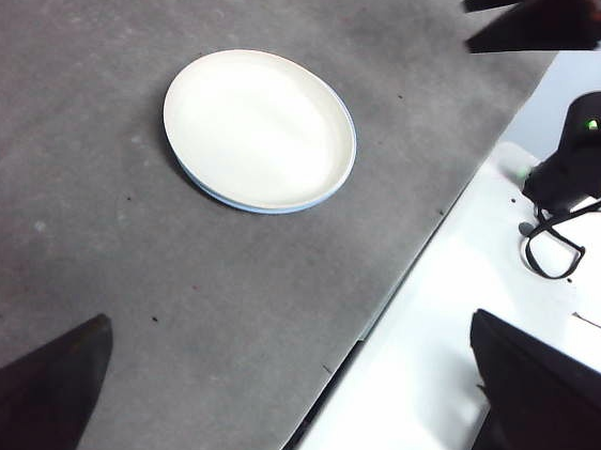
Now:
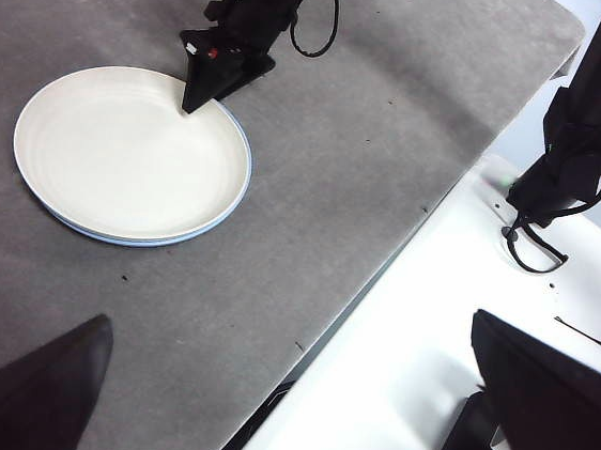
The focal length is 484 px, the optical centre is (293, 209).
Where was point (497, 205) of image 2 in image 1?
[513, 200]
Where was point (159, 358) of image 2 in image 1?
[197, 396]
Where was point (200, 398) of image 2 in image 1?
[238, 430]
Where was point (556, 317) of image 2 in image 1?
[574, 313]
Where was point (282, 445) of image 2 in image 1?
out of view
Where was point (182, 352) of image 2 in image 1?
[217, 387]
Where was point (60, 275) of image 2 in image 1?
hidden
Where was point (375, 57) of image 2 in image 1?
[382, 45]
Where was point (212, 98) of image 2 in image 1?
hidden
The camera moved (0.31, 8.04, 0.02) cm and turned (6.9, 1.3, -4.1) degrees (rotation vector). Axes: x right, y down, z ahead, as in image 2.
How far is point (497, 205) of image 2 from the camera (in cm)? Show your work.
In image 1: (513, 200)
Lens distortion: small
Without the rotation = (513, 200) rotated by (-6.9, -1.3, 4.1) degrees = (499, 274)
Disparity in y = 274 - 205 = 69 px
Pixels from centre = 274 - 209 = 65 px
Depth = (focal length * move down - pixels from centre * move ahead) / disparity = (484 * 8.04 - 65 * 0.02) / 69 = (3891.36 - 1.3) / 69 = 3890.06 / 69 = 56.4 cm
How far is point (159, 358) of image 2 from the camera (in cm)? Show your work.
In image 1: (197, 396)
Lens distortion: small
Without the rotation = (197, 396) rotated by (-6.9, -1.3, 4.1) degrees = (164, 459)
Disparity in y = 459 - 358 = 101 px
Pixels from centre = 459 - 209 = 250 px
Depth = (focal length * move down - pixels from centre * move ahead) / disparity = (484 * 8.04 - 250 * 0.02) / 101 = (3891.36 - 5) / 101 = 3886.36 / 101 = 38.5 cm
